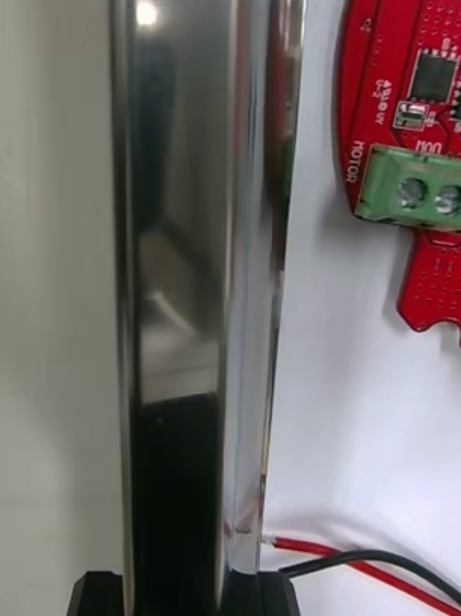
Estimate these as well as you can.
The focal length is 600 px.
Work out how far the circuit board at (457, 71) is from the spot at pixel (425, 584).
11.1 centimeters.
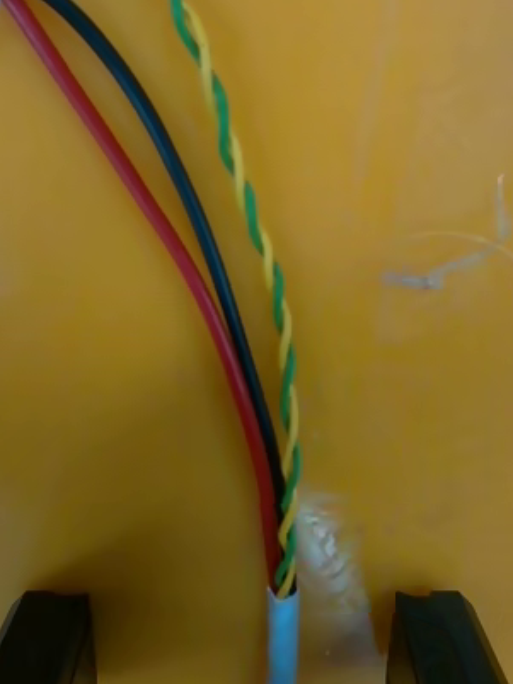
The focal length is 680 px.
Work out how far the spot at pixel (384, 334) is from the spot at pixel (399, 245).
1.2 centimeters.
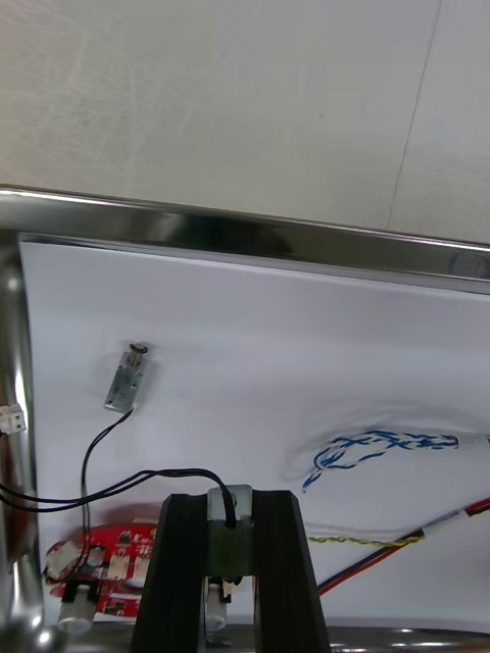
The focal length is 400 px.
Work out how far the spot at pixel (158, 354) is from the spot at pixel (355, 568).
16.4 centimeters.
